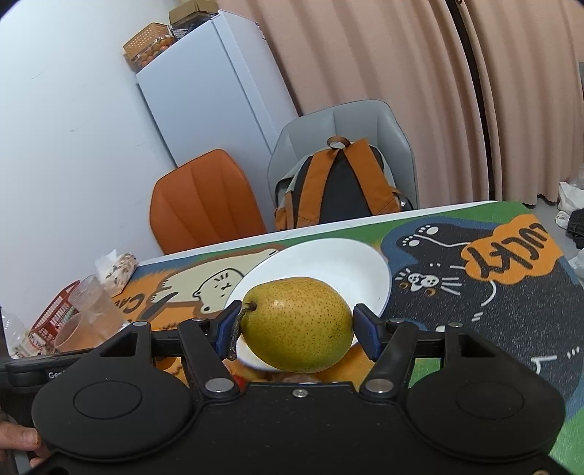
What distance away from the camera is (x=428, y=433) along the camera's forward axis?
0.038 m

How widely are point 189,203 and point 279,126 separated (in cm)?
50.7

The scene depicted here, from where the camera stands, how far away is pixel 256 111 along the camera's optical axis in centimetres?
99.3

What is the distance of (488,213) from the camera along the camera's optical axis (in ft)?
1.146

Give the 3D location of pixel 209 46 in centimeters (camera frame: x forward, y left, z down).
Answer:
(85.1, 36.8, -78.2)

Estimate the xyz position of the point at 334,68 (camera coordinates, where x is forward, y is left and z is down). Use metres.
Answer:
(1.215, -0.182, -0.903)

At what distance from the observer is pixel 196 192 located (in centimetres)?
111.4

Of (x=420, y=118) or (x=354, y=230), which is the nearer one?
(x=354, y=230)

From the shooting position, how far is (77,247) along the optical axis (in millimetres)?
725

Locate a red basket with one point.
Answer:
[54, 318]

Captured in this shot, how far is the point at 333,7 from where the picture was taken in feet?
3.294

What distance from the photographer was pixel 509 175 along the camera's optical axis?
47.56 inches

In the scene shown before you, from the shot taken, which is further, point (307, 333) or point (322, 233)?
point (322, 233)

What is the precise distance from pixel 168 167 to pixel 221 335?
1.312m

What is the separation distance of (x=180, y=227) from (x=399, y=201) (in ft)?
2.966

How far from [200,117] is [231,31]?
0.403 m

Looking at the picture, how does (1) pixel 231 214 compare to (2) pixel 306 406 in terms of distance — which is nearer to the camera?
(2) pixel 306 406

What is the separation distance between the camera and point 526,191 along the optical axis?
48.20 inches
